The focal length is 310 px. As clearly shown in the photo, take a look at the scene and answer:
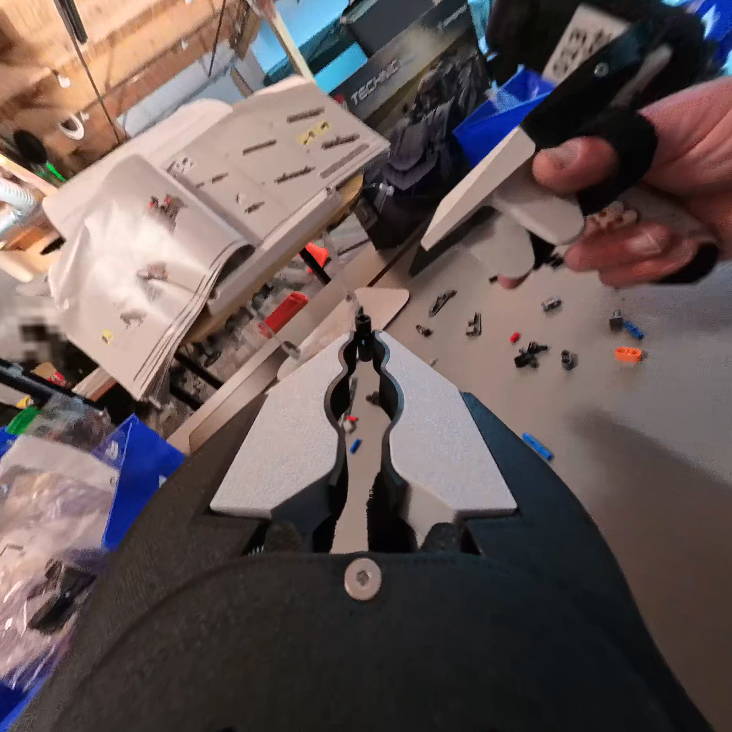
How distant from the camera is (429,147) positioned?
58.9 cm

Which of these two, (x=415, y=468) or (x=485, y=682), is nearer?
(x=485, y=682)

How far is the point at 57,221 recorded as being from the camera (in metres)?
0.393

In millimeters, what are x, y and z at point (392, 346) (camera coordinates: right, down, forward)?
(10, -7, 118)

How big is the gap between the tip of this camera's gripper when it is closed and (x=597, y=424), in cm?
17.9

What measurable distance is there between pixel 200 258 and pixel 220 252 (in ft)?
0.082

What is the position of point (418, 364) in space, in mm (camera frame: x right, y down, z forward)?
(18, -1, 109)

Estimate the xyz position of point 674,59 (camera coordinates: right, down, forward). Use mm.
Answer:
(161, -160, 160)

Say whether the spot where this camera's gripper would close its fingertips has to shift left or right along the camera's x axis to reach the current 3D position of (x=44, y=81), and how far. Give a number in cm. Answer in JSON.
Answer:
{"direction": "left", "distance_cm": 429.2}

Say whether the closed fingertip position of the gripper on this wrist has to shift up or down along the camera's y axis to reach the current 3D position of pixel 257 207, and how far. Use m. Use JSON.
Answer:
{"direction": "up", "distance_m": 0.180}

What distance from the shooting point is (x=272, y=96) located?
430 mm

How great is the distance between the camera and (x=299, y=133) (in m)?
0.414

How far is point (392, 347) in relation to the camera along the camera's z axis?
0.118 metres

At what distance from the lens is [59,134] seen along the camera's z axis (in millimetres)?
4793

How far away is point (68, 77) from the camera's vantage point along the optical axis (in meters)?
4.174

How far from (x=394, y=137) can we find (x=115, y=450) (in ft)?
2.146

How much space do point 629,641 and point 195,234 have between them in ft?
1.369

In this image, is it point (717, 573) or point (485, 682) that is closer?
point (485, 682)

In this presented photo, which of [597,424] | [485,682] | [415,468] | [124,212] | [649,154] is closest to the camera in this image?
[485,682]

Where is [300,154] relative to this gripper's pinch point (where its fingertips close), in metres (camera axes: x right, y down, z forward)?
(-0.085, -0.262, 0.251)

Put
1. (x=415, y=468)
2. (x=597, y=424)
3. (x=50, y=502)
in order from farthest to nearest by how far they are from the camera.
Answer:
(x=50, y=502) > (x=597, y=424) > (x=415, y=468)

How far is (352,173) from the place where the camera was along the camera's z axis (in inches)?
15.68

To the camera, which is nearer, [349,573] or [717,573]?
[349,573]

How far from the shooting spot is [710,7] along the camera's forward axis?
0.357m

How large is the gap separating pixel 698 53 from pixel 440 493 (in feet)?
0.867

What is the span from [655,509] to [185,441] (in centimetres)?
63.3

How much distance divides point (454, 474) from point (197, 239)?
14.83 inches
